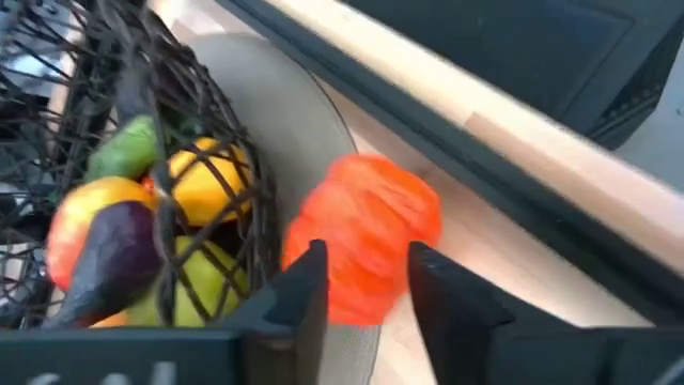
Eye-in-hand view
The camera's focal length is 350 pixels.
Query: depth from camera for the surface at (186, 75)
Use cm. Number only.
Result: 15.1
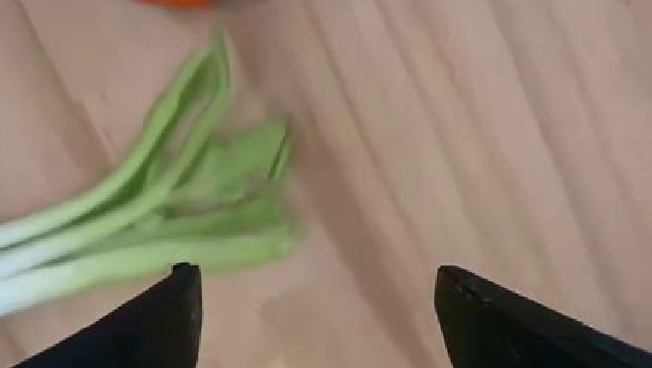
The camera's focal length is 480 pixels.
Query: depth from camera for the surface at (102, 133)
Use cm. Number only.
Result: 30.8
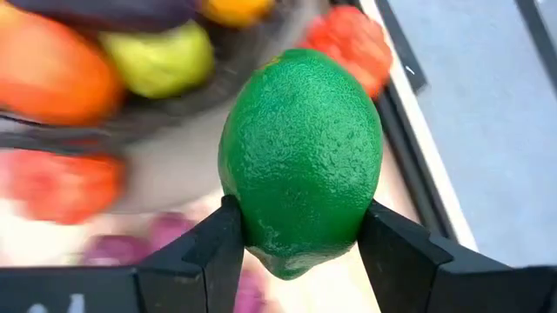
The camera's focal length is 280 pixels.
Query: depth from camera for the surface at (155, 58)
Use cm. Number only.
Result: 20.2
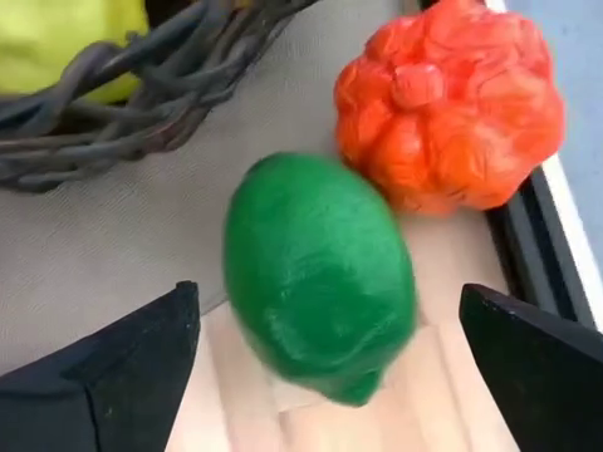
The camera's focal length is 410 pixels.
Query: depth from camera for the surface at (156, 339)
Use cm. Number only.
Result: 7.9
